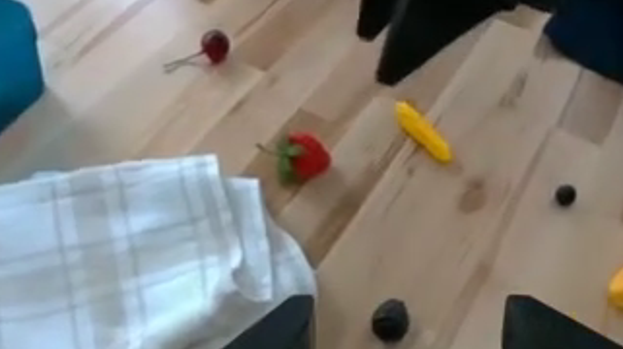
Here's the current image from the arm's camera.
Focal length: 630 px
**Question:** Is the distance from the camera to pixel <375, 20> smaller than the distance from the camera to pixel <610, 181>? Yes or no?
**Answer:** Yes

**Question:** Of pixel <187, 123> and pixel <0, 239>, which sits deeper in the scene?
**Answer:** pixel <187, 123>

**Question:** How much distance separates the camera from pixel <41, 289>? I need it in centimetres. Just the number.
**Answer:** 37.8

